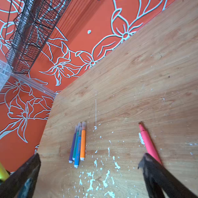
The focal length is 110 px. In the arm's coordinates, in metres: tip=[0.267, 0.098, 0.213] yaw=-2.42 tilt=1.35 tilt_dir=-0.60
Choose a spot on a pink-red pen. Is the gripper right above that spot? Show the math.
Pink-red pen: at (148, 144)
Where the gripper would land: (176, 184)
Gap right in the image: about -0.017 m
Gap up in the image: about 0.066 m
Image right, in the arm's axes = (cos(yaw), sin(yaw)) = (cos(-2.42), sin(-2.42)) = (-0.751, -0.661)
Image up, in the arm's axes = (-sin(yaw), cos(yaw)) = (0.661, -0.751)
Move = gap right * image right + gap up * image up = -0.017 * (-0.751, -0.661) + 0.066 * (0.661, -0.751) = (0.056, -0.038) m
Target = tip + move = (0.267, 0.098) + (0.056, -0.038) = (0.323, 0.060) m
Length of the move = sqrt(0.056^2 + (-0.038)^2) = 0.068 m
Lined up (within 0.02 m)? 0.068 >= 0.02, so no
